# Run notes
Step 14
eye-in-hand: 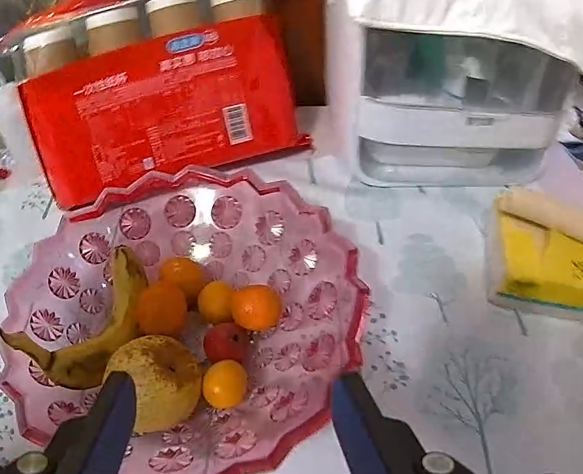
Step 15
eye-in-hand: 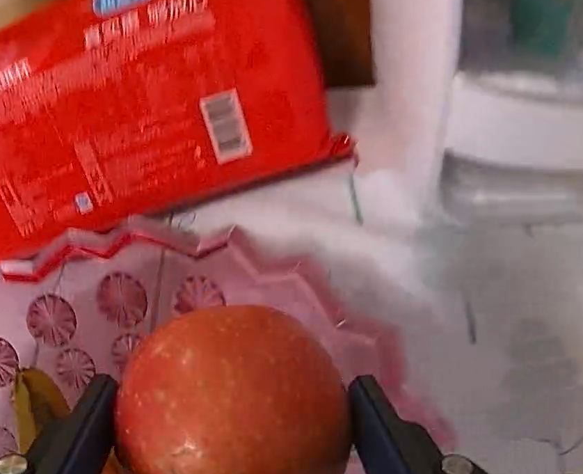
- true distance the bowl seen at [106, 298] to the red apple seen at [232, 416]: 14.5 cm
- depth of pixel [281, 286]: 17.7 cm
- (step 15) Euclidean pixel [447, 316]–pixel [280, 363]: 16.3 cm
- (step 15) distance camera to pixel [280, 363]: 9.3 cm
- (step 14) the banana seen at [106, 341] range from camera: 28.4 cm
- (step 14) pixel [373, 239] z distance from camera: 40.6 cm
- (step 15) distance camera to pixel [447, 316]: 22.8 cm
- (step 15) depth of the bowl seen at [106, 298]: 20.2 cm
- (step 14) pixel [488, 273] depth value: 37.3 cm
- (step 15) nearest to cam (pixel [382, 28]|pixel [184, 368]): pixel [184, 368]
